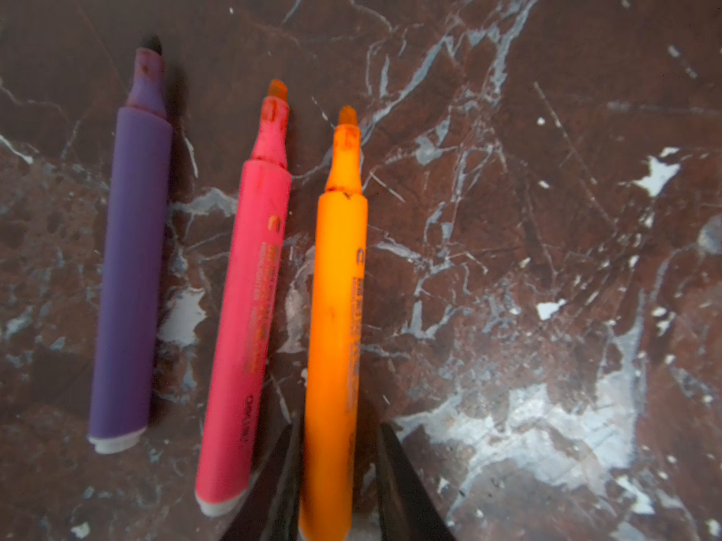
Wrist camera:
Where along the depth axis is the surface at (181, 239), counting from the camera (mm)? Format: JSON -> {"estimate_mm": 100}
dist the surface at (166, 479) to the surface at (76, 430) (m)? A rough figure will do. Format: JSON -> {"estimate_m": 0.04}
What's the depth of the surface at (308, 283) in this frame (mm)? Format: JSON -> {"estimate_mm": 99}
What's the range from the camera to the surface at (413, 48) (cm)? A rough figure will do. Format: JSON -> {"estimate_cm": 10}
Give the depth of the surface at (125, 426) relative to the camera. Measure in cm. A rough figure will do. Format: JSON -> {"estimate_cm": 9}
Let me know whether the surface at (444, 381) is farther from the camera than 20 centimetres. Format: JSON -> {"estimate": false}
